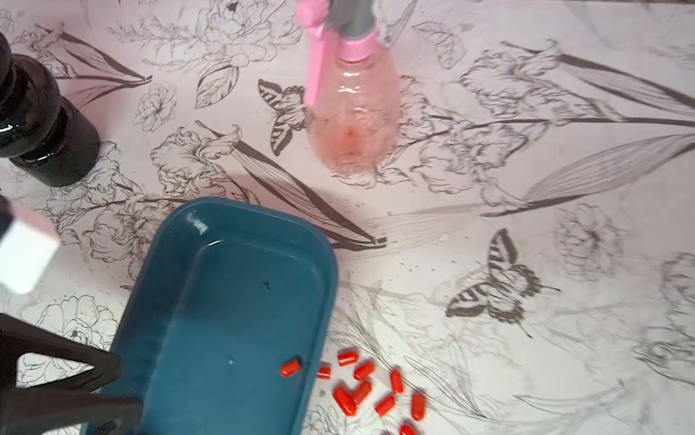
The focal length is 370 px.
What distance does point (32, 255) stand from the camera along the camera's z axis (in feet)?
0.433

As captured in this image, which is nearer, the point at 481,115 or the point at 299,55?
the point at 481,115

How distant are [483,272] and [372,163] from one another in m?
0.136

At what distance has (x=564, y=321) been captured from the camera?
34.8 centimetres

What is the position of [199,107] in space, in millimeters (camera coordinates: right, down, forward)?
(-177, -123, 430)

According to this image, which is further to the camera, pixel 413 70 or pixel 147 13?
pixel 147 13

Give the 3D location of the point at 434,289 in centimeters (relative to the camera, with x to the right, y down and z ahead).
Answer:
(7.4, 6.1, 35.6)

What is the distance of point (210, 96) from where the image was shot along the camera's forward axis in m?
0.435

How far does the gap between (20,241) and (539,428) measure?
1.208 ft

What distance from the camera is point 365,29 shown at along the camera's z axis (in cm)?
27.7

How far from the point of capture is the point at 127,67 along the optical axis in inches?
17.87

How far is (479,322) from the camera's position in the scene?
1.137 feet

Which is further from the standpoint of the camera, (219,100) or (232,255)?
(219,100)

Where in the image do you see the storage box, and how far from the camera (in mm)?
(222, 320), 339 mm

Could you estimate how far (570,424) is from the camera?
32.0cm

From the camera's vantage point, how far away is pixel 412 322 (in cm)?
34.5

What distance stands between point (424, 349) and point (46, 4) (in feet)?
2.192

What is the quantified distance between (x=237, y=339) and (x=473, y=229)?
0.239 m
